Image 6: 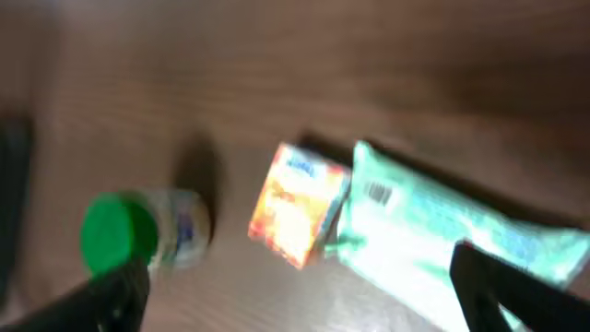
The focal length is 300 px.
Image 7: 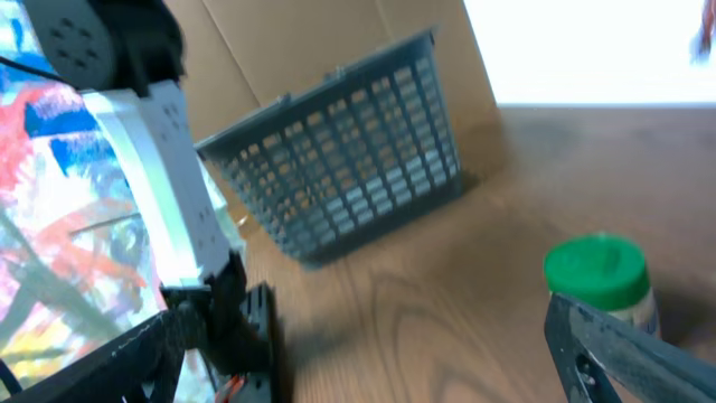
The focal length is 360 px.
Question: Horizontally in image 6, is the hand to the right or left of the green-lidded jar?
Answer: right

